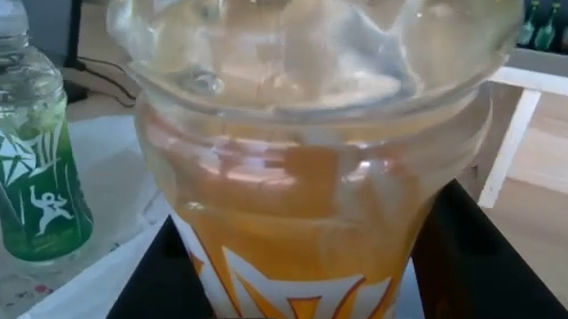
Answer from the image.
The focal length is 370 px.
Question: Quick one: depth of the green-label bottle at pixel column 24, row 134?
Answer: 26.0 centimetres

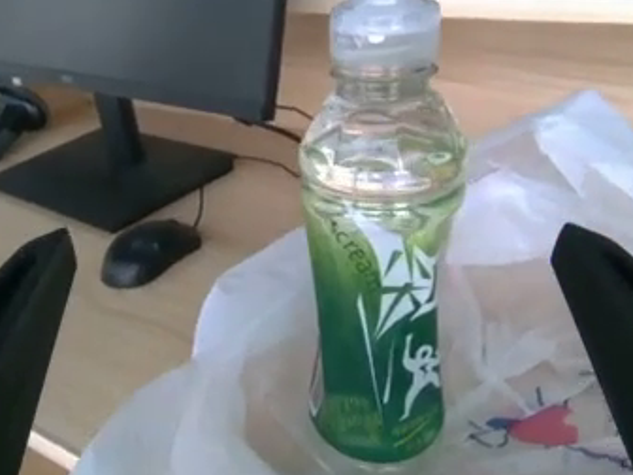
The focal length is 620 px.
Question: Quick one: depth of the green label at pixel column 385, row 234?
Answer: 22.7 centimetres

